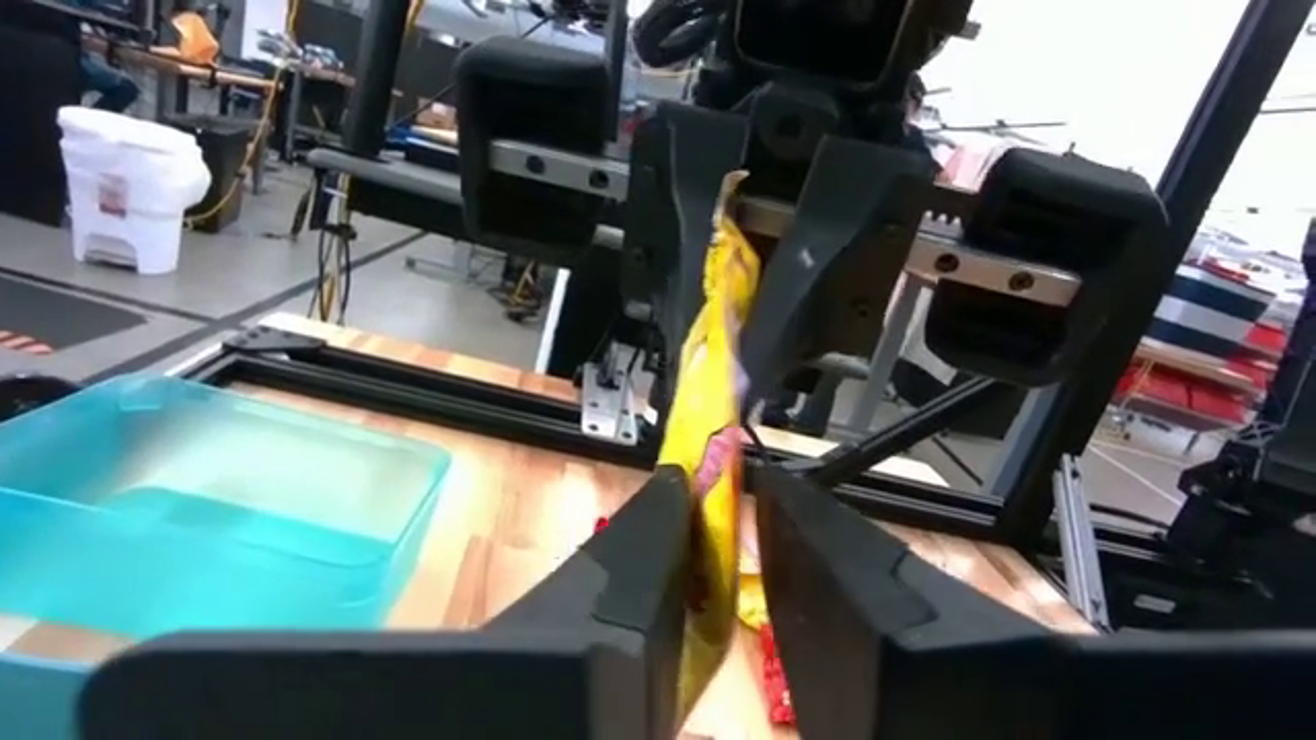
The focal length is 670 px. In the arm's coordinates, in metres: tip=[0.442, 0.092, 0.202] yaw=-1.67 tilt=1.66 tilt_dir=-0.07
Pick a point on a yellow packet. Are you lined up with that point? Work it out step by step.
Yellow packet: at (706, 539)
Where the gripper would land, going straight down: (725, 492)
Error right in the picture ≈ -0.004 m
Error up in the picture ≈ -0.013 m
Picture right, in the arm's axes = (cos(yaw), sin(yaw)) = (cos(-1.67), sin(-1.67)) = (-0.099, -0.995)
Picture up, in the arm's axes = (-sin(yaw), cos(yaw)) = (0.995, -0.099)
Move = error right × picture right + error up × picture up = -0.004 × (-0.099, -0.995) + (-0.013) × (0.995, -0.099) = (-0.013, 0.005) m
New position = tip + move = (0.442, 0.092) + (-0.013, 0.005) = (0.429, 0.097) m
Length of the move = √((-0.013)² + 0.005²) = 0.014 m
Lined up (within 0.02 m)? 0.014 < 0.02, so yes
